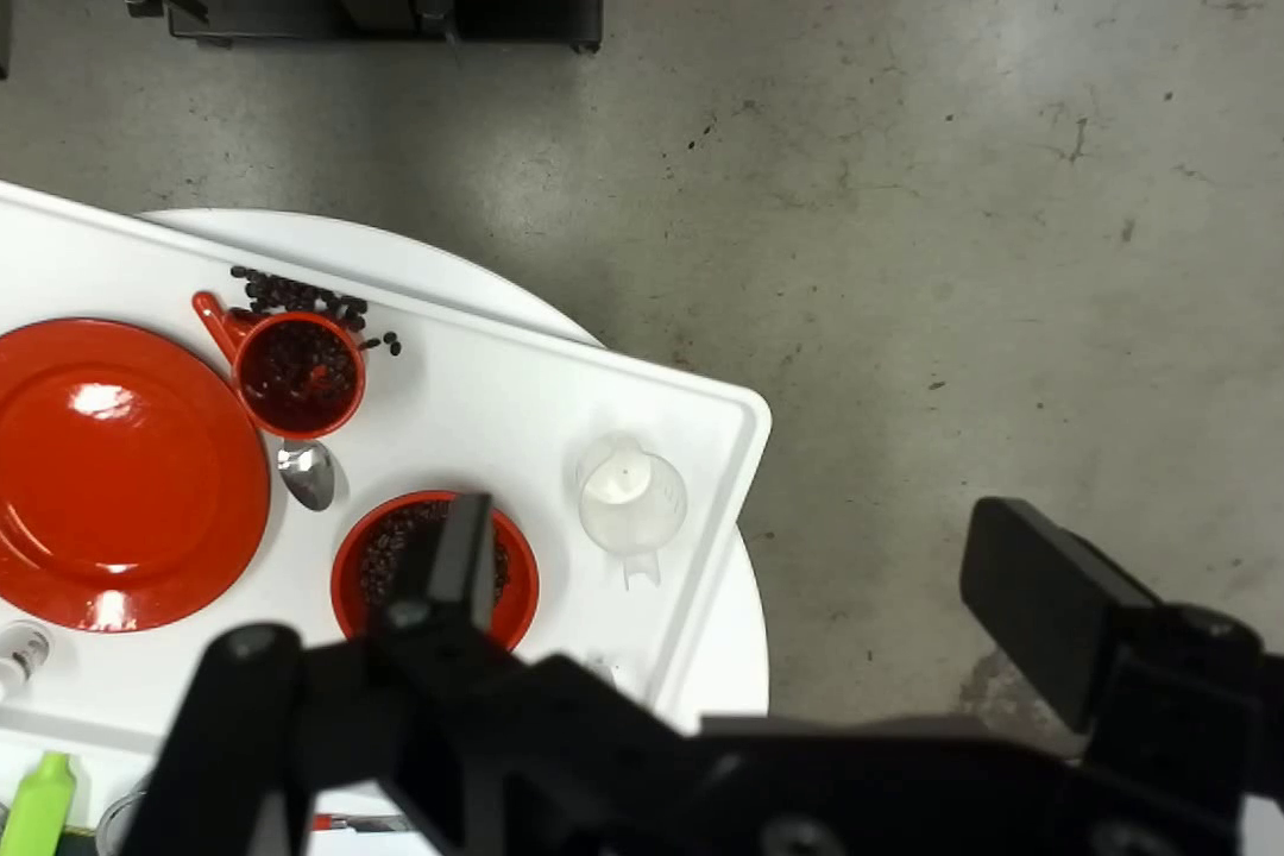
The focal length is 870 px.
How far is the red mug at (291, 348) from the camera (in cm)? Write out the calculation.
Real size: about 8.2 cm
Edge pixels: (232, 379), (338, 325)
Size in the image = sqrt((338 - 232)^2 + (379 - 325)^2) = 119 px
Depth = focal length * real size / size in the image = 870 * 8.2 / 119 = 59.9 cm
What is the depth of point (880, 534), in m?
1.60
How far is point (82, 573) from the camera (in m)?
0.71
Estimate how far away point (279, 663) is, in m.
0.10
